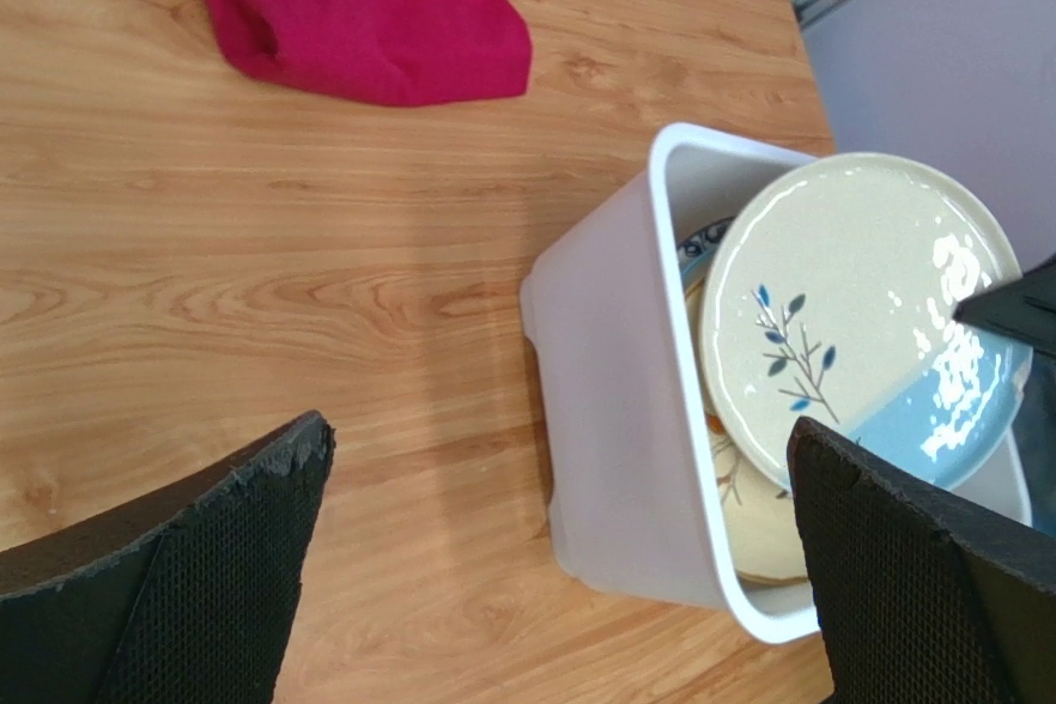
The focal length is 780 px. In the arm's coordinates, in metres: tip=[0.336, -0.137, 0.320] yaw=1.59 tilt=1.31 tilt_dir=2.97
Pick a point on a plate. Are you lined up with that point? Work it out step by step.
Plate: at (851, 256)
Going straight down, the gripper lands at: (199, 554)
Error right in the picture ≈ 0.292 m
Error up in the picture ≈ 0.176 m
Picture right, in the arm's axes = (cos(yaw), sin(yaw)) = (cos(1.59), sin(1.59)) = (-0.019, 1.000)
Picture up, in the arm's axes = (-sin(yaw), cos(yaw)) = (-1.000, -0.019)
Move = error right * picture right + error up * picture up = 0.292 * (-0.019, 1.000) + 0.176 * (-1.000, -0.019) = (-0.182, 0.289) m
Target = tip + move = (0.336, -0.137) + (-0.182, 0.289) = (0.154, 0.152) m
Distance to move = sqrt((-0.182)^2 + 0.289^2) = 0.342 m
Lined up (within 0.02 m)? 0.342 >= 0.02, so no
